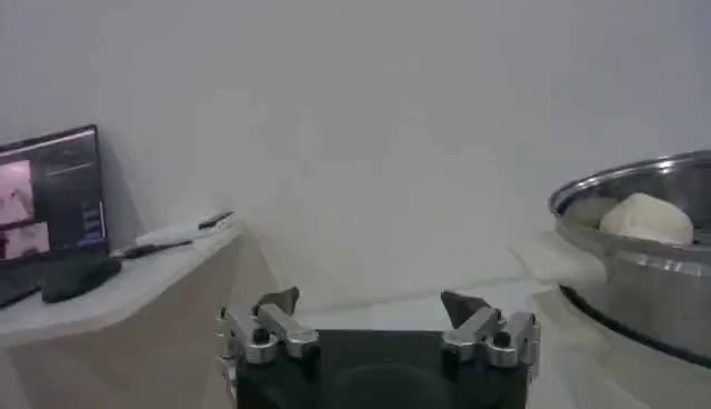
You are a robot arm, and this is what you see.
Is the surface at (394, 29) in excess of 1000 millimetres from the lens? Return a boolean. False
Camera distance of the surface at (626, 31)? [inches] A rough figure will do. 23 inches.
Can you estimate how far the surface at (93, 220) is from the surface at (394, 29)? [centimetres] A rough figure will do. 66 centimetres.
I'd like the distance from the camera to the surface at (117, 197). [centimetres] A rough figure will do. 74 centimetres.
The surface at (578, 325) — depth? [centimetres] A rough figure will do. 30 centimetres.
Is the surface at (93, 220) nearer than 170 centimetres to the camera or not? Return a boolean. True
